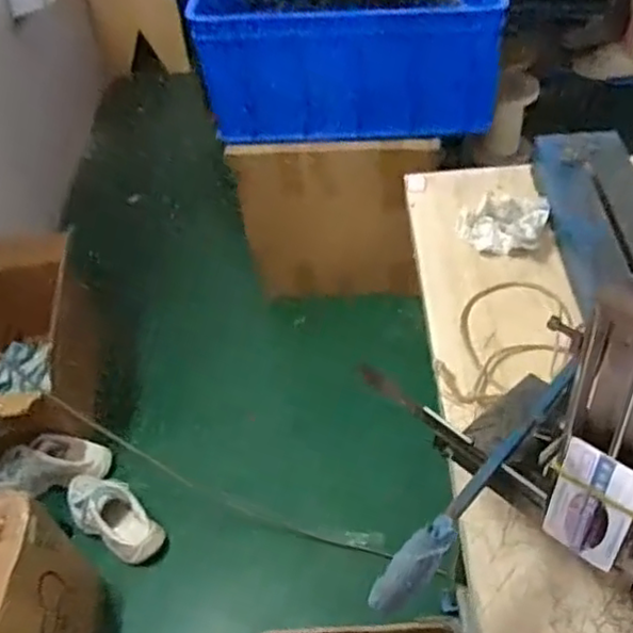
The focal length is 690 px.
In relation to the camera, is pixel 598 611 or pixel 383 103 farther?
pixel 383 103

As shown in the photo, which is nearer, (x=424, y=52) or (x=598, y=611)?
(x=598, y=611)

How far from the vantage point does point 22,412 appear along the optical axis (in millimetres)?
1385

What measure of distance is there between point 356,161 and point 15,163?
3.335 feet

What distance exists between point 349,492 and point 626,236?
763 millimetres

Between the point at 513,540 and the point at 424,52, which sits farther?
the point at 424,52

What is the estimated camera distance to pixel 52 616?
1060 millimetres

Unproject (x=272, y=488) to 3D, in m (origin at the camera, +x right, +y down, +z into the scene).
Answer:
(-0.084, 0.350, 1.354)

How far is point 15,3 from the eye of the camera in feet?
6.543

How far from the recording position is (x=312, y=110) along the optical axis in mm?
1571

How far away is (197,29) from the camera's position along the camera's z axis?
5.005 feet

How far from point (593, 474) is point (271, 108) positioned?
130.5cm

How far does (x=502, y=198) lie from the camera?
80.8cm

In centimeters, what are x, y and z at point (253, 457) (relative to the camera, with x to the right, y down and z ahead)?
(-12.3, 29.6, 139.6)

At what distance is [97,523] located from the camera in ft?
4.324

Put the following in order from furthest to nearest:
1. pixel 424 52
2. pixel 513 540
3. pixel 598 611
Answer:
1. pixel 424 52
2. pixel 513 540
3. pixel 598 611

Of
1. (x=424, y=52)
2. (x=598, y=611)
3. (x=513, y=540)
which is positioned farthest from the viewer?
(x=424, y=52)

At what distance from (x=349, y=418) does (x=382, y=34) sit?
0.750 metres

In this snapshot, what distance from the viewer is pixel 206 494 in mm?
1384

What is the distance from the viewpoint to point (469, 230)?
812 mm

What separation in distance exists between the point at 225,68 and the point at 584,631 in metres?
1.347

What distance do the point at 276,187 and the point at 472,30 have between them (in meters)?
0.519

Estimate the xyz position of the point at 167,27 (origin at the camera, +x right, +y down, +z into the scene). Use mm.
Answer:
(-453, -887, 2603)
